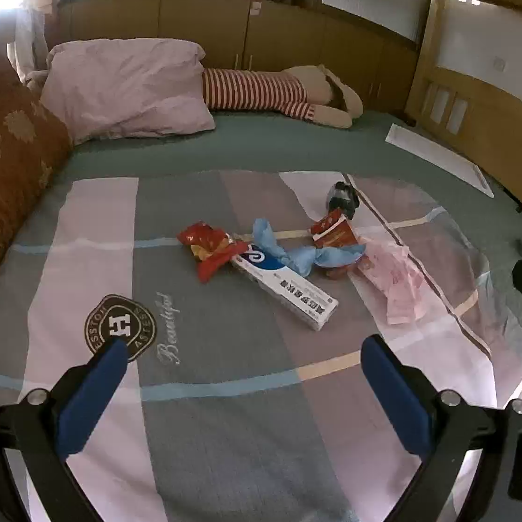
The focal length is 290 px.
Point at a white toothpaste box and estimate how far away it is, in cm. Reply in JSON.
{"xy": [297, 292], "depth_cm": 31.3}
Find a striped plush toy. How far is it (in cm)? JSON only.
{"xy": [305, 93], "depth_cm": 89.7}
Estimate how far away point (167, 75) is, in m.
0.67
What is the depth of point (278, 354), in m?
0.28
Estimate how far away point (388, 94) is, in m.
1.30
